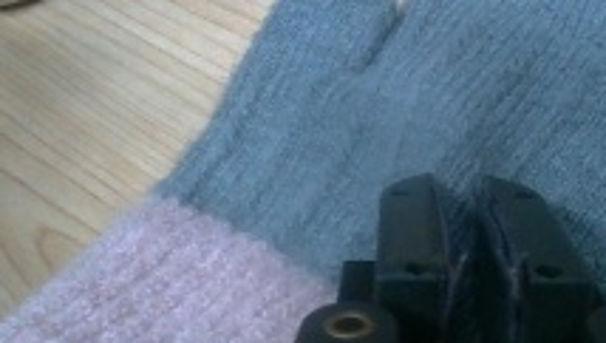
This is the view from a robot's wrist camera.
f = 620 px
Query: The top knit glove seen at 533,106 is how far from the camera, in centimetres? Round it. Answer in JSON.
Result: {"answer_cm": 10}
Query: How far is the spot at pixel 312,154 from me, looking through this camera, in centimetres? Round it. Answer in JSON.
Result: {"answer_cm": 12}
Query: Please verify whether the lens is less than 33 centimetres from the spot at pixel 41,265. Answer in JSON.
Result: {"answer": true}
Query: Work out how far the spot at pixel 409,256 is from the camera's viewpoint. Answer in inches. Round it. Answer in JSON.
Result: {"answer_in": 3}
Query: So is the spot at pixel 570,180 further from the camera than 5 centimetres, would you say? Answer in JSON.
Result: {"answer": true}
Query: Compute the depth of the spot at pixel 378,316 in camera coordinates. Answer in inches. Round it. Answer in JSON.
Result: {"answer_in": 3}
